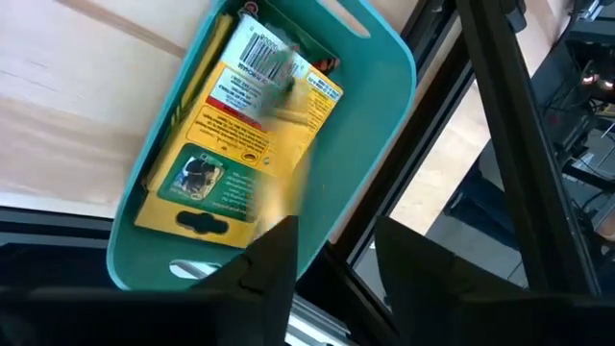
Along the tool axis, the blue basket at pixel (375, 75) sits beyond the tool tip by 0.076 metres.
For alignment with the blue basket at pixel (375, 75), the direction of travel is right.
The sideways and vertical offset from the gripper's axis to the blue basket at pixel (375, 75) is 0.024 metres to the right and 0.047 metres up.
